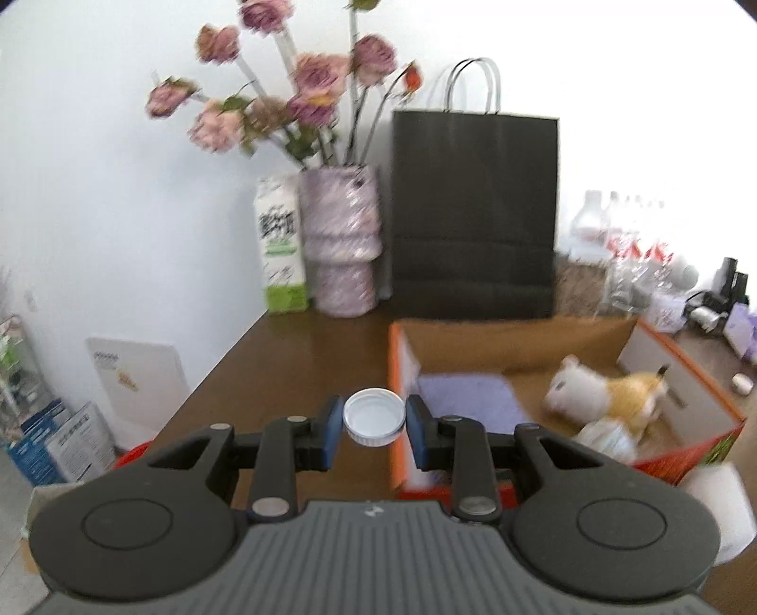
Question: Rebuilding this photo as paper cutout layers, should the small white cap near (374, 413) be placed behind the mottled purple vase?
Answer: No.

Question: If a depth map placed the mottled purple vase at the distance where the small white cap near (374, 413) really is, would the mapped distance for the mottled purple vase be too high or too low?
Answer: Too low.

